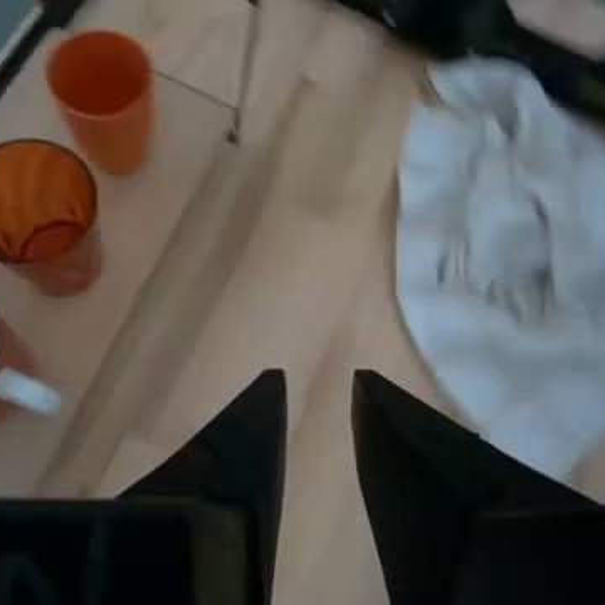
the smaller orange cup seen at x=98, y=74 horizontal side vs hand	left
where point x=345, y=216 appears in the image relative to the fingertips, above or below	above
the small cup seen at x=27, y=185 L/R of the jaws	left
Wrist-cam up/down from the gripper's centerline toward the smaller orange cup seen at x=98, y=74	up
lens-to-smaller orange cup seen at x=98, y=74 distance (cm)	43.4
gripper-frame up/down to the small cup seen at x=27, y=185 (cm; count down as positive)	-0.6
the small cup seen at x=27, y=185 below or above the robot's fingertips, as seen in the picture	above
